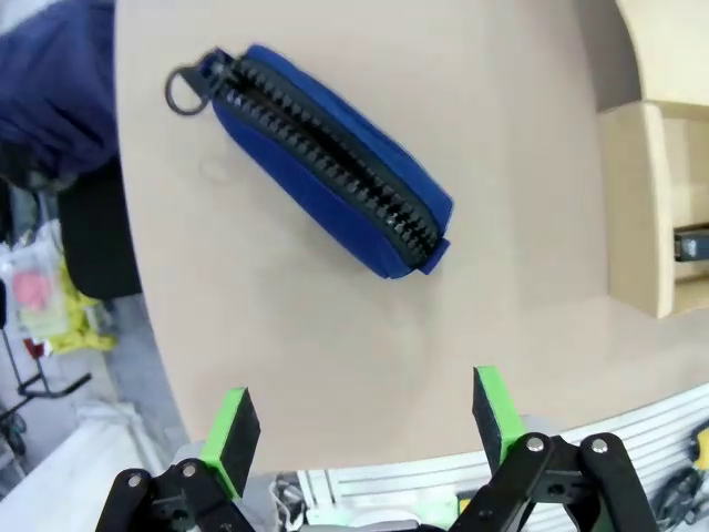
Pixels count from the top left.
Prompt: Which is the closer of the two, the spot at pixel (117,111) or the spot at pixel (33,339)?
Response: spot at pixel (117,111)

Prompt: Between the spot at pixel (667,259) and the spot at pixel (596,174), which is further from where the shot was taken?
Response: spot at pixel (596,174)

Prompt: Is the spot at pixel (399,40) less than 40 cm from the camera?
Response: Yes

Prompt: Checking: how far is the spot at pixel (406,290) from my camera right now? Give it in cm. Number only.
Response: 35.4

Prompt: The spot at pixel (399,40) is how far from the spot at pixel (88,218)? Give it in cm. Number only.
Response: 83.2

